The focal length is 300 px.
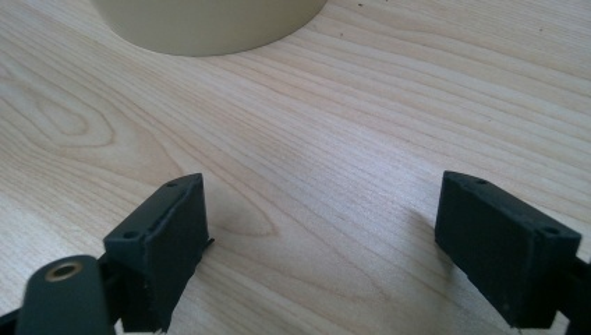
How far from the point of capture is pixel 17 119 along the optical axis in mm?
128

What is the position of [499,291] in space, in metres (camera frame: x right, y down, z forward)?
(0.046, 0.028, 0.067)

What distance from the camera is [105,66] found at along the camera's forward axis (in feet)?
0.469

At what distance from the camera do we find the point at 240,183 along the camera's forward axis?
0.113 meters

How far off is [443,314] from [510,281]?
0.115 feet

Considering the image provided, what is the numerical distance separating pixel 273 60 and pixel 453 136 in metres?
0.087

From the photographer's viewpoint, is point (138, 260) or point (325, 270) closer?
point (138, 260)

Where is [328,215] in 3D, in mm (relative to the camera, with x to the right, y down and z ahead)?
(12, 17, 107)

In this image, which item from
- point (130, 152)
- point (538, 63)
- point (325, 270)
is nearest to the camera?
point (325, 270)

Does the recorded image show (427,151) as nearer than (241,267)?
No

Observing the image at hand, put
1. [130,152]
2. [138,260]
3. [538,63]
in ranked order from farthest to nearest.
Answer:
[538,63], [130,152], [138,260]

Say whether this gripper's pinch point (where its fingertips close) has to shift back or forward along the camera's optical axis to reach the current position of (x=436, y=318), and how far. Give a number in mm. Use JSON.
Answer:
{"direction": "back", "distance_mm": 21}

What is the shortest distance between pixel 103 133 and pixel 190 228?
0.257 ft

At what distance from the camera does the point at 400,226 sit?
105mm

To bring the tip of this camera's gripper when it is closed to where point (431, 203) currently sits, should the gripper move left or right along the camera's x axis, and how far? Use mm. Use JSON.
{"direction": "right", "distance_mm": 41}

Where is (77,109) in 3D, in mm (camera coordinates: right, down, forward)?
(-94, -25, 130)

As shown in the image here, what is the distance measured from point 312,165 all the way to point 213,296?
0.187ft

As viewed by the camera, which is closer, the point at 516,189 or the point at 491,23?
the point at 516,189

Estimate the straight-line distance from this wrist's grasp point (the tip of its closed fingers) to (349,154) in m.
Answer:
0.018

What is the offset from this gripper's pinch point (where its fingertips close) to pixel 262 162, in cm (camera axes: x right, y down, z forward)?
(-2.1, -0.8, 0.5)

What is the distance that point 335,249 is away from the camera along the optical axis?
10.1cm

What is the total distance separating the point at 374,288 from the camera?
95 mm

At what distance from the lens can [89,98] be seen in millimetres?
133

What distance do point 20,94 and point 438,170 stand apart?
18.2cm

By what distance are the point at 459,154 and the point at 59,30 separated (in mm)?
202

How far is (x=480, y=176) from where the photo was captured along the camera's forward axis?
11.5 centimetres

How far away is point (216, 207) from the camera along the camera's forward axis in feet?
0.357
